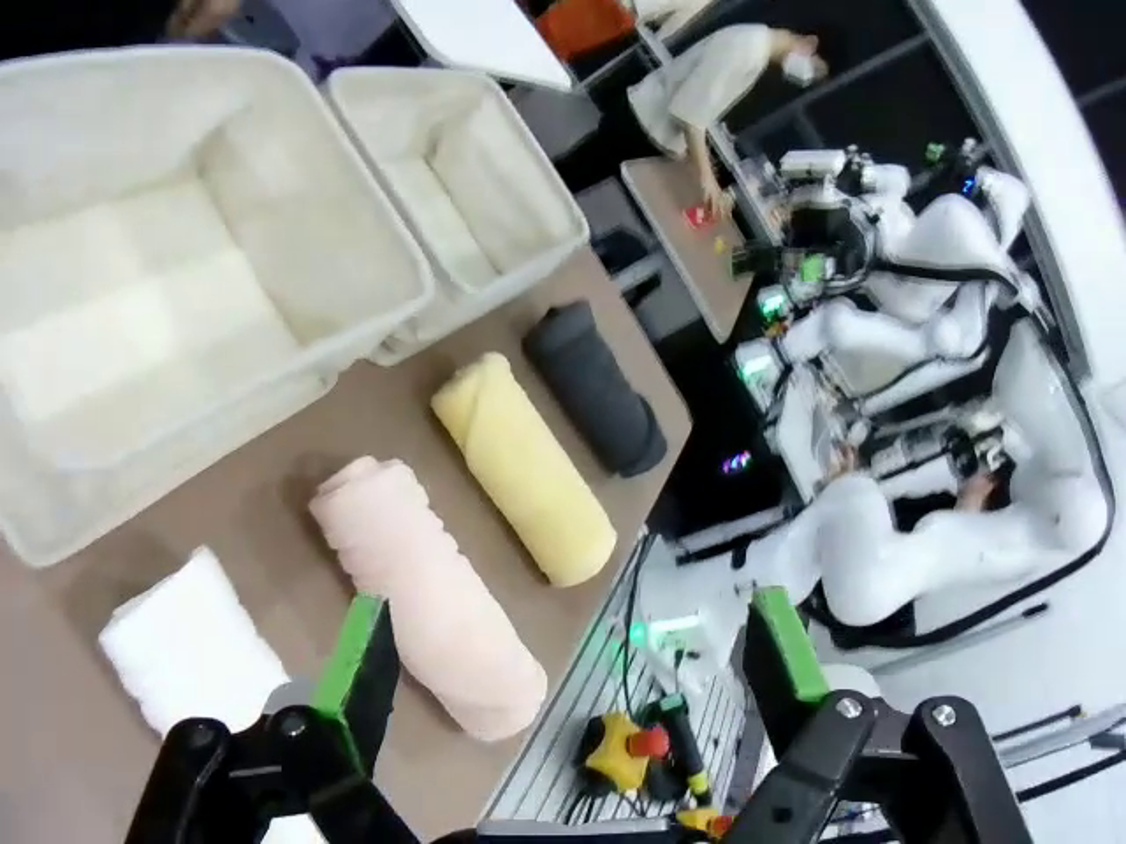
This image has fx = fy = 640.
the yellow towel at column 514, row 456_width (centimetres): 7.4
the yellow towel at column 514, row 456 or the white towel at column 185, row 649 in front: white towel
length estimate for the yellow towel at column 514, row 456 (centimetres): 21.1
